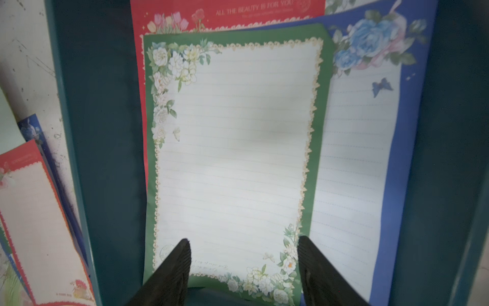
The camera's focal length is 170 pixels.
left or right from the jaws to the stationery paper at (50, 265) = left
the green-bordered sheet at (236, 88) separation from fingertips (inches) = 5
the stationery paper at (50, 265) depth along approach from the fingertips (inches) = 4
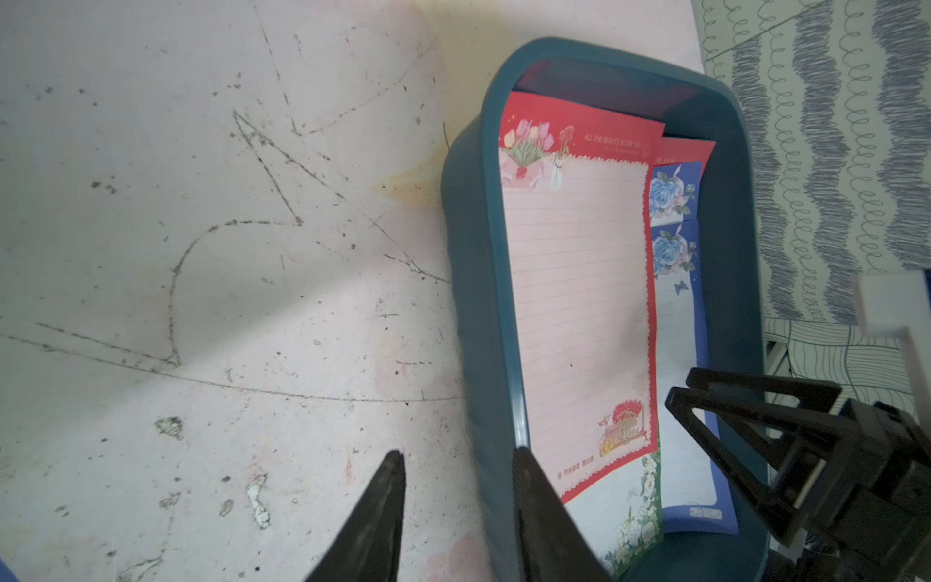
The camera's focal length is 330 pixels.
left or right from the jaws to the red-bordered sheet at (577, 154) = right
the red-bordered sheet at (577, 154) depth along approach from the fingertips (inches) = 6
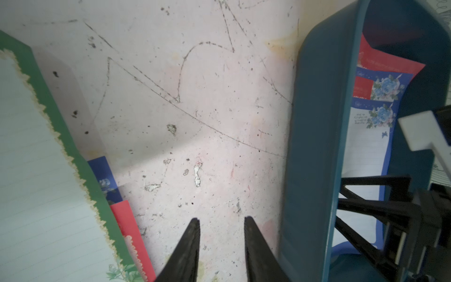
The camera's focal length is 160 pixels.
left or right from the jaws to the dark teal plastic tray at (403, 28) = right
the dark teal plastic tray depth along approach from the fingertips (inches) = 7
